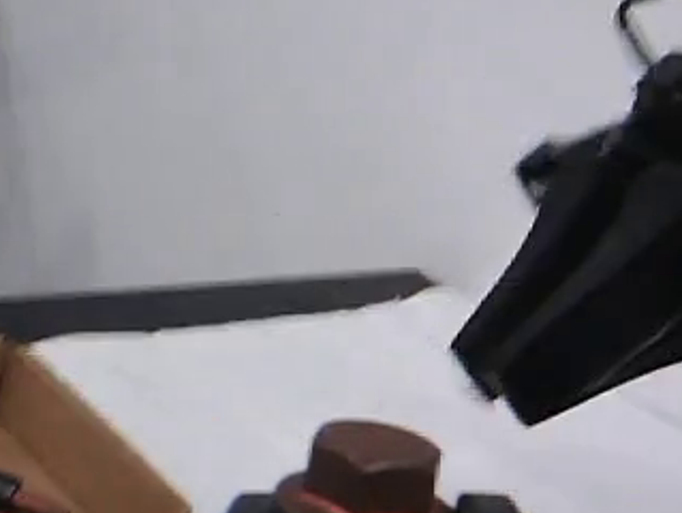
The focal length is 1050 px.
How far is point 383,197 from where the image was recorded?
3.247ft

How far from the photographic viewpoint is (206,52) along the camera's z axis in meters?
1.12

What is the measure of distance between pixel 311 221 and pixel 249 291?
251mm

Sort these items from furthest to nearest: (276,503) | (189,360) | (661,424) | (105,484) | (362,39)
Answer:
1. (362,39)
2. (661,424)
3. (189,360)
4. (105,484)
5. (276,503)

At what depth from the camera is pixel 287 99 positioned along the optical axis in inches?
41.38

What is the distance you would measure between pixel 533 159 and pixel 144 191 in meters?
0.95

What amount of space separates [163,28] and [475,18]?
418 millimetres

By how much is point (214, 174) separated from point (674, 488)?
597 millimetres

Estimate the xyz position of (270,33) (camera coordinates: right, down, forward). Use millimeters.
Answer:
(-70, -222, 1054)

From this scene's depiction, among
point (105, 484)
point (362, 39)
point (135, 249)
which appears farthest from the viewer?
point (135, 249)

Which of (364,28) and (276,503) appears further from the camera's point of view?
(364,28)

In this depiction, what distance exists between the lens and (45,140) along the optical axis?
1339mm

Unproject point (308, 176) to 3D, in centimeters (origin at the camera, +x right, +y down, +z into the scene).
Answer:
(-3.2, -8.0, 104.8)

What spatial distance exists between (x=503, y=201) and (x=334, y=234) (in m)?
0.20

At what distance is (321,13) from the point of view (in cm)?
100.5

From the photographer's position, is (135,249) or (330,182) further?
(135,249)

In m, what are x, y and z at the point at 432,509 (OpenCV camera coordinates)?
(0.010, 0.027, 0.111)

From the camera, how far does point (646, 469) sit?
0.76 metres

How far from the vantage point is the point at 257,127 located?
108.6cm

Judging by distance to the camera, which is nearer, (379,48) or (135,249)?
(379,48)

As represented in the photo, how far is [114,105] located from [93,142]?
6.2 cm

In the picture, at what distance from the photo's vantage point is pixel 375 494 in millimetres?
106

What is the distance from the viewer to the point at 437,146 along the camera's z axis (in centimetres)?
93.9
